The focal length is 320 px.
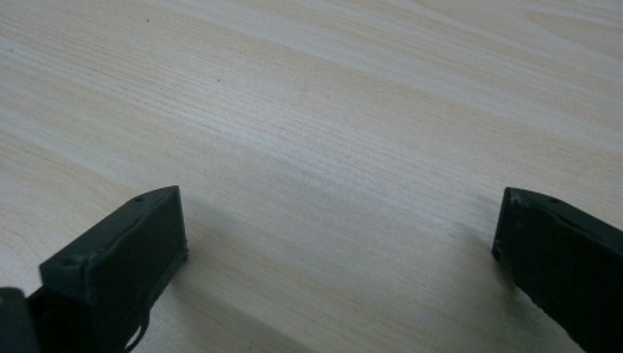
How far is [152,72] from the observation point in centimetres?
13.1

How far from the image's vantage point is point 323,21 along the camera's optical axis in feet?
0.475

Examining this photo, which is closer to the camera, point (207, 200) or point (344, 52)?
point (207, 200)

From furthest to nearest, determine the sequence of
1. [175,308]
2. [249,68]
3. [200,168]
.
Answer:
[249,68] > [200,168] > [175,308]

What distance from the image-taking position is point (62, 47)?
0.453 ft

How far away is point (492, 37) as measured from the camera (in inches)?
5.51

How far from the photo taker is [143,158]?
0.113 m

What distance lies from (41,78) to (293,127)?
0.107 meters

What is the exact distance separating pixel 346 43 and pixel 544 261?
109 mm

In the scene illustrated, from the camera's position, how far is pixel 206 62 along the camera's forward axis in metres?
0.134

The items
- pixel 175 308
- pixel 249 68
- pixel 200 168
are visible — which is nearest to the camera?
pixel 175 308

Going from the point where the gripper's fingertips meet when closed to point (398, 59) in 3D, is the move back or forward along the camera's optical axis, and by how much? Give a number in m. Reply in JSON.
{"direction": "forward", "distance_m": 0.022}

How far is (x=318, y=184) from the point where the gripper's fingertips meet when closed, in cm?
0.9

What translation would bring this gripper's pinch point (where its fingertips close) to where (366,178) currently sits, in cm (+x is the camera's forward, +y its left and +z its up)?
(-0.3, -1.0, 0.6)

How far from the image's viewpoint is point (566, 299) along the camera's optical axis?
0.066 m

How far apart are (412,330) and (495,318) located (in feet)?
0.080

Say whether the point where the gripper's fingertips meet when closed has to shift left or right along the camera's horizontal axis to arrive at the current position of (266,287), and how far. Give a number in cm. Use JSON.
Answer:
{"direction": "left", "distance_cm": 2.2}

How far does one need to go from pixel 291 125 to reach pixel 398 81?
1.88 inches

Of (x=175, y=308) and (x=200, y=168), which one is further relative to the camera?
(x=200, y=168)

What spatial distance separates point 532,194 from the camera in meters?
0.076

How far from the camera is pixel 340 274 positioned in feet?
0.311

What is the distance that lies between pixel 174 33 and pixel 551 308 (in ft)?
0.536

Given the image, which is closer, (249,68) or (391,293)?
(391,293)

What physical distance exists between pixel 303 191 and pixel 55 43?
0.131 metres

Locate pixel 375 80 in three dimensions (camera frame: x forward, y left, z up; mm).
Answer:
(129, -26, 39)

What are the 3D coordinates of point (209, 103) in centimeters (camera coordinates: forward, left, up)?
(12.4, 3.9, 2.8)

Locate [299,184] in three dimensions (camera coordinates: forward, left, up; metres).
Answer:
(0.108, 0.004, -0.003)
